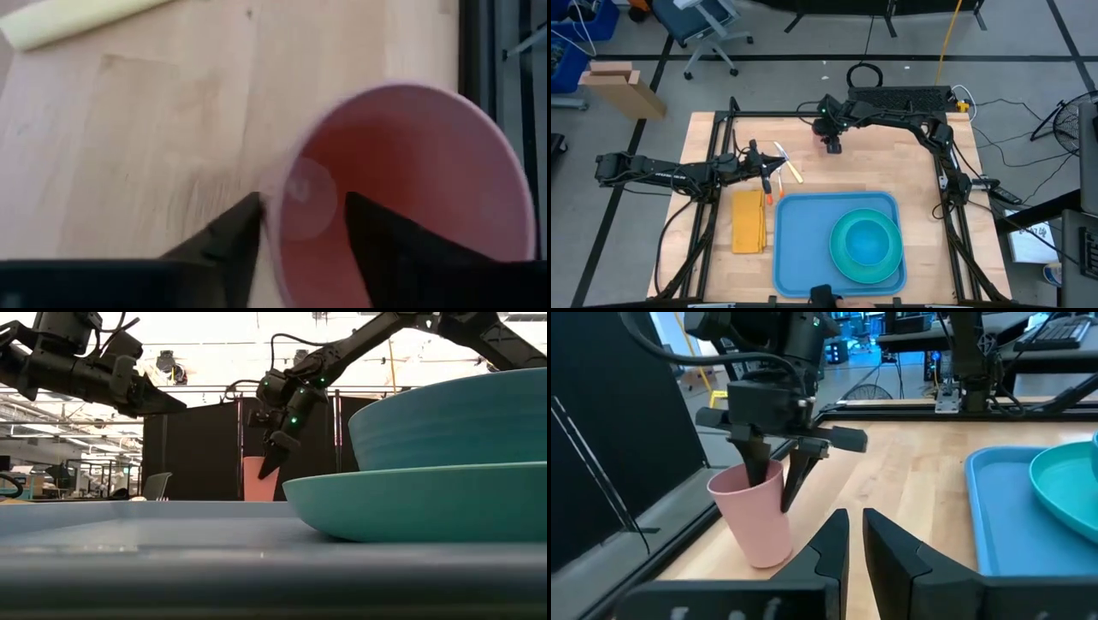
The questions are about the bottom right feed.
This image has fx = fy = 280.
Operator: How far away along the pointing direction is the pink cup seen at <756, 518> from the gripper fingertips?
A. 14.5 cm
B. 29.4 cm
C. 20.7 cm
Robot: A
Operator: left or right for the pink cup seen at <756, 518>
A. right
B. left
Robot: B
